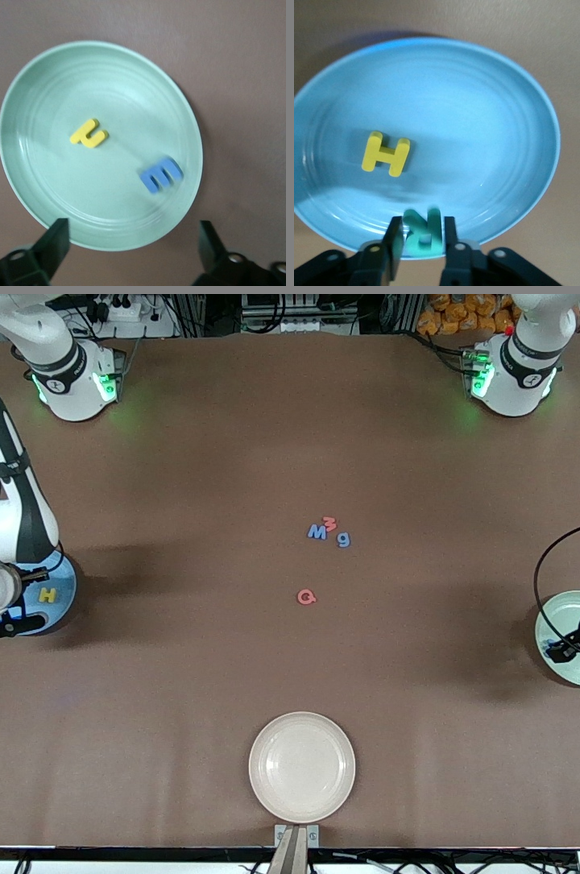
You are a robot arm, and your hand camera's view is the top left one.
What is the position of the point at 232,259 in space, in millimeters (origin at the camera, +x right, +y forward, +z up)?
(42, 105, -54)

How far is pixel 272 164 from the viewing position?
0.20m

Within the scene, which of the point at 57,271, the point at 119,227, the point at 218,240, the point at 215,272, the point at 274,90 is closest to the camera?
the point at 215,272

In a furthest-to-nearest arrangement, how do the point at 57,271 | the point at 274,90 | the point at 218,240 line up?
1. the point at 57,271
2. the point at 274,90
3. the point at 218,240

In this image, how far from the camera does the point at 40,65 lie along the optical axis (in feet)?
0.69

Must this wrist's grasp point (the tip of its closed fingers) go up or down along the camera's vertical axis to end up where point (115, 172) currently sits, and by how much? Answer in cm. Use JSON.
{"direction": "up", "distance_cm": 3.4}

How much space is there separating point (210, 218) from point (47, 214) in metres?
0.17

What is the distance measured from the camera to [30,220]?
28.3 centimetres

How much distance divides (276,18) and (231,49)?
0.131 ft

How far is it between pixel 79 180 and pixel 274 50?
0.22 meters

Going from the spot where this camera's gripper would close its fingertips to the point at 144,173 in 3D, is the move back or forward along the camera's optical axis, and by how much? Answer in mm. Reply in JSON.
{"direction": "forward", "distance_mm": 62}

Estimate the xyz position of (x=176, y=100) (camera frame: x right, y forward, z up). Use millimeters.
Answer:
(28, 191, 35)

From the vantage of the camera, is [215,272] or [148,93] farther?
[148,93]

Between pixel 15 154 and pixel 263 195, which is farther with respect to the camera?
pixel 15 154

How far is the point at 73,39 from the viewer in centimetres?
22.1

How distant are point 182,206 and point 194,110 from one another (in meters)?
0.09

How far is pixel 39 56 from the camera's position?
0.668 feet

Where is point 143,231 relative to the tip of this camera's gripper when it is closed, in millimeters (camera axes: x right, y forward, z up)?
(7, 64, -24)

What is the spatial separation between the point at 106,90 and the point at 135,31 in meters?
0.06

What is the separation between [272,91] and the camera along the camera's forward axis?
7.55 inches

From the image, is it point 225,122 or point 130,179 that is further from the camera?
point 130,179

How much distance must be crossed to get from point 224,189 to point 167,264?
0.11 metres

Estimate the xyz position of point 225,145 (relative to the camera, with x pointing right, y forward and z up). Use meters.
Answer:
(0.075, 0.211, -0.003)

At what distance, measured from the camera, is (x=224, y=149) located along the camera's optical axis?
8.32 inches

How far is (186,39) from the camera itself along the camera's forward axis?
0.650 ft

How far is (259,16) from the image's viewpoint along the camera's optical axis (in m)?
0.18

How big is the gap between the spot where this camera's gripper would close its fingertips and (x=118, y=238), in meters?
0.08
